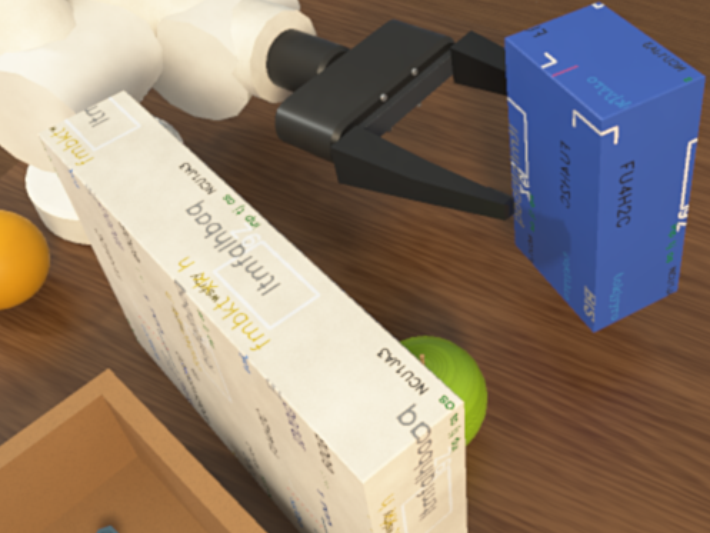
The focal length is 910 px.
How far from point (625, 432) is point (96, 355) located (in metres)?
0.36

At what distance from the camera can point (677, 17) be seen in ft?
7.47

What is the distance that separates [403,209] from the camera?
0.71 meters

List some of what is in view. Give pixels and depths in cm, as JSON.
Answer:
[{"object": "box", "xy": [602, 159], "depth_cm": 46.2}]

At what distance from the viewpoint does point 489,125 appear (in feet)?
2.49

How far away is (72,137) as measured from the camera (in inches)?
19.59

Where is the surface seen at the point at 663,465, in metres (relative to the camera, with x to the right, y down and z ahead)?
(0.189, 0.122, 0.543)

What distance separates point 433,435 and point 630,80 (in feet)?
0.73

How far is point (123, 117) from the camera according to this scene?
0.50 m

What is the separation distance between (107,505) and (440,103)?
0.42m

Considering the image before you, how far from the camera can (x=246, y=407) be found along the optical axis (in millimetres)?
457

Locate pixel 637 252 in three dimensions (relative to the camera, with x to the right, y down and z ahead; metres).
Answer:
(0.168, -0.008, 0.527)

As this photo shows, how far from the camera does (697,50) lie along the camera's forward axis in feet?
7.17

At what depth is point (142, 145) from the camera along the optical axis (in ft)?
1.60

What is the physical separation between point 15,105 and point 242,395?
300mm
